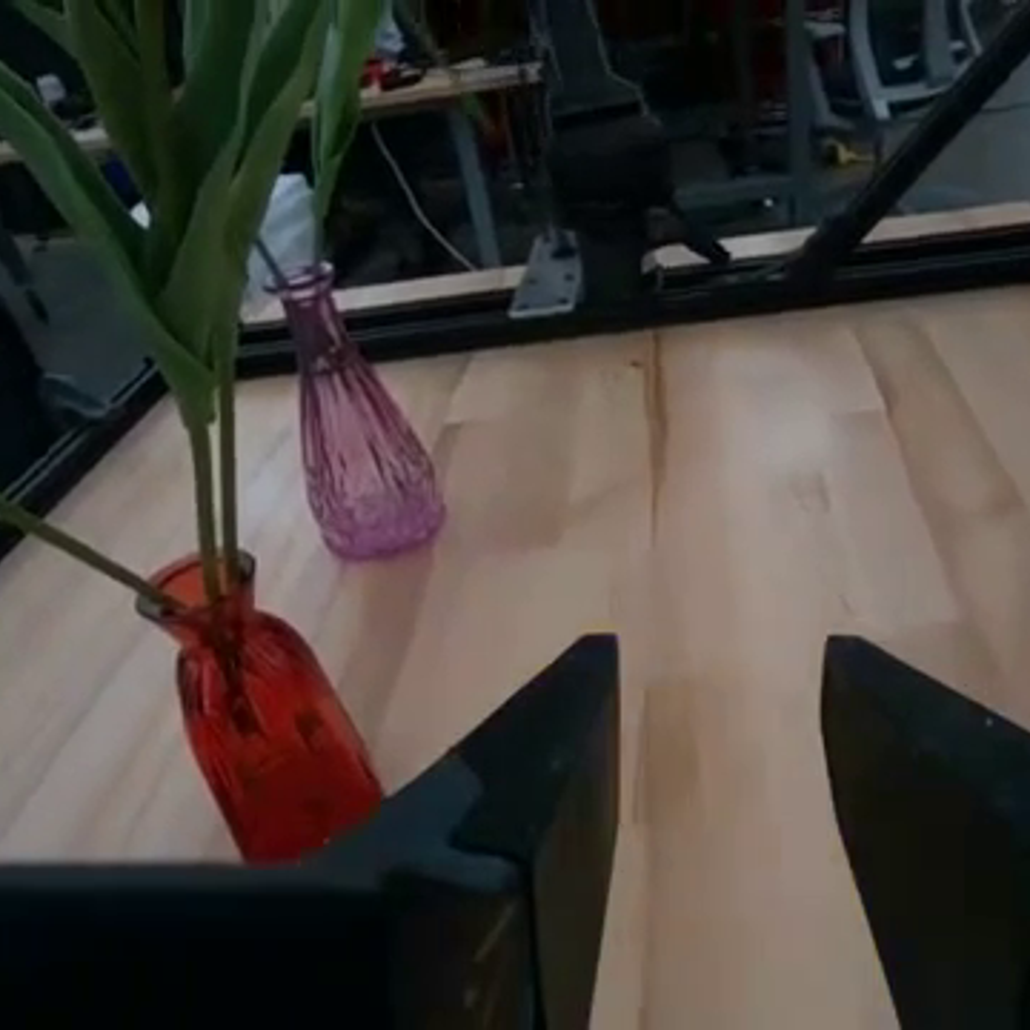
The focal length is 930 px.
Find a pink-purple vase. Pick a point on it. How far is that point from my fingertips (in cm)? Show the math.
Where the fingertips would meet: pixel (735, 685), depth ≈ 11.0 cm
Pink-purple vase: pixel (373, 490), depth ≈ 48.3 cm
Forward = object depth - fingertip depth = 48.3 - 11.0 = 37.3 cm
Right of the fingertips ≈ -15.4 cm
Down from the fingertips ≈ -3.6 cm
Straight-line distance = sqrt(forward^2 + right^2 + down^2) = sqrt(37.3^2 + (-15.4)^2 + (-3.6)^2) = 40.5 cm
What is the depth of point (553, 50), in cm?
66.6
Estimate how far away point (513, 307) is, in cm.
71.1
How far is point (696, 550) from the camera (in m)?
0.46
